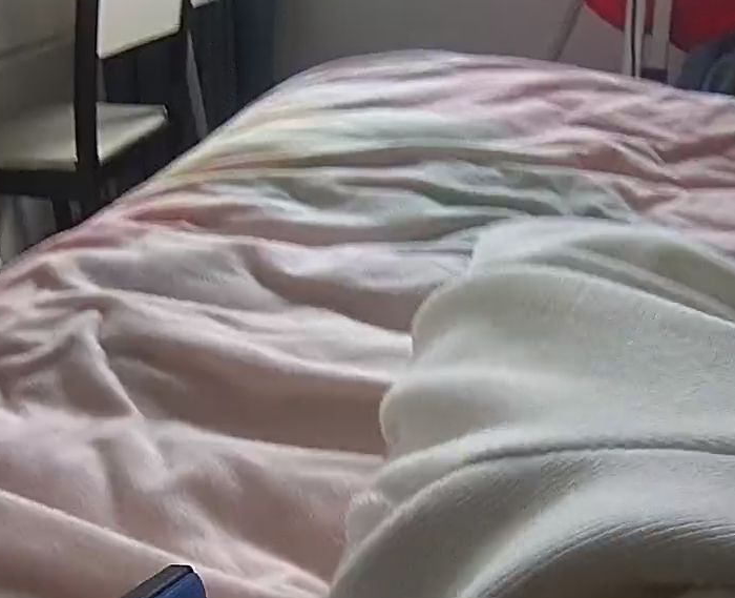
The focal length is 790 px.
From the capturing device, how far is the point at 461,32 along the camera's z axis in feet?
5.87

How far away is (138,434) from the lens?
0.28m

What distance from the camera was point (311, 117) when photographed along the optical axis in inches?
25.86

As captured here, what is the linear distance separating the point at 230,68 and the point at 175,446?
1.84 metres

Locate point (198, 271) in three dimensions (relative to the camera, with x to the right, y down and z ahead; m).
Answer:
(-0.086, -0.015, 0.395)

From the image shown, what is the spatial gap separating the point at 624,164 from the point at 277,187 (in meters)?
0.26

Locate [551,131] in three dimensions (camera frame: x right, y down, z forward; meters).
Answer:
(0.146, -0.138, 0.615)

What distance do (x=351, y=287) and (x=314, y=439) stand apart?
114 millimetres

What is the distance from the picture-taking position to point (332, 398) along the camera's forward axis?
0.979ft

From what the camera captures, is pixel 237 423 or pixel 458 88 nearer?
pixel 237 423

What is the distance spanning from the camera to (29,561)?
22.0 cm

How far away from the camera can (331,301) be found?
375 millimetres

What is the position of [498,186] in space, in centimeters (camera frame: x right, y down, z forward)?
(8.8, -7.8, 52.8)

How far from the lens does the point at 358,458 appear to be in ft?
0.90

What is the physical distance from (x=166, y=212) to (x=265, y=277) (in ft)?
0.45

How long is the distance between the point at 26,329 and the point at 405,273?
189 mm

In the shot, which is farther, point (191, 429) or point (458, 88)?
point (458, 88)

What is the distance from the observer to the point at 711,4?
1.27 m

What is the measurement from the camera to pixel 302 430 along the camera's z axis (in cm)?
28.8

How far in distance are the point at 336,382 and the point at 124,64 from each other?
1837mm
